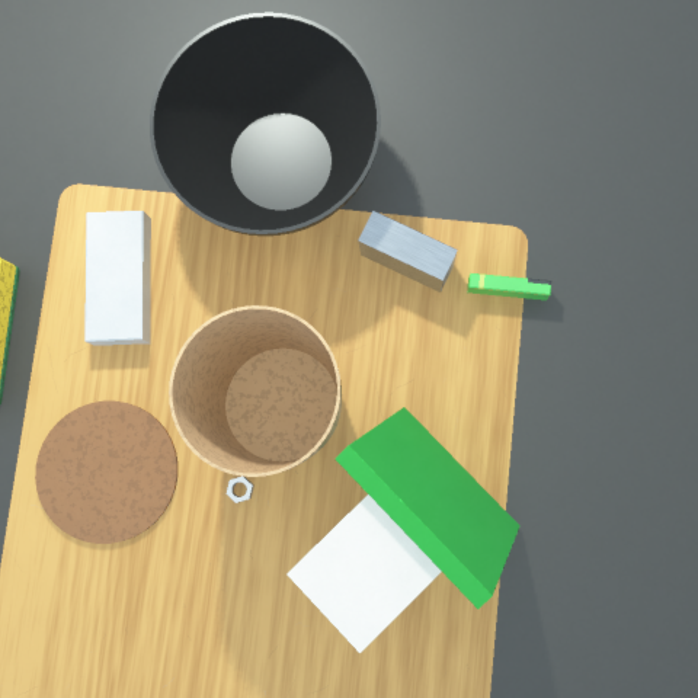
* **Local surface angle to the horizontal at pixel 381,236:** 0 degrees
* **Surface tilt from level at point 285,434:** 0 degrees
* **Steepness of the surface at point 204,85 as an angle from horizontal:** 65 degrees
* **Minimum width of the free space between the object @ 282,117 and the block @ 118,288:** 4 centimetres
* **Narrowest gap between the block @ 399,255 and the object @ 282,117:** 2 centimetres
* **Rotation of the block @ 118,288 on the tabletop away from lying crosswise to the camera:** 88 degrees
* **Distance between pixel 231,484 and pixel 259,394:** 6 centimetres
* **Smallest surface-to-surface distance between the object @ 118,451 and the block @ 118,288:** 4 centimetres
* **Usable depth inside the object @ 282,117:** 7 centimetres
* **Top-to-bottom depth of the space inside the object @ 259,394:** 11 centimetres
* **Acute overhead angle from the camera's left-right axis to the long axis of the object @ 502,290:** 6 degrees
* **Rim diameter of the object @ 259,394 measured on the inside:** 9 centimetres
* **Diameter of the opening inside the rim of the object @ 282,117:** 14 centimetres
